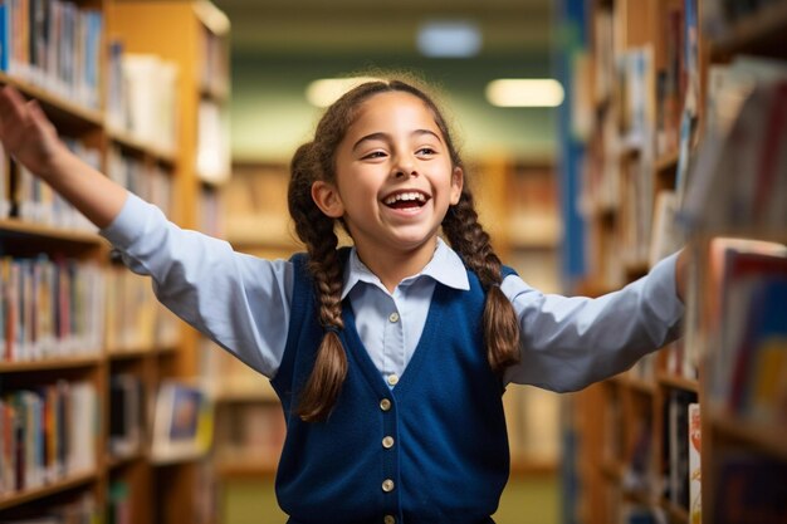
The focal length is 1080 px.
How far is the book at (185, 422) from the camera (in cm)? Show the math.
Opposite edges: (171, 380), (171, 463)
Real span ≈ 36.4 cm
Apparent span = 463 − 380 = 83 px
Depth = focal length × real span ÷ apparent span = 1080 × 36.4 ÷ 83 = 473.6 cm
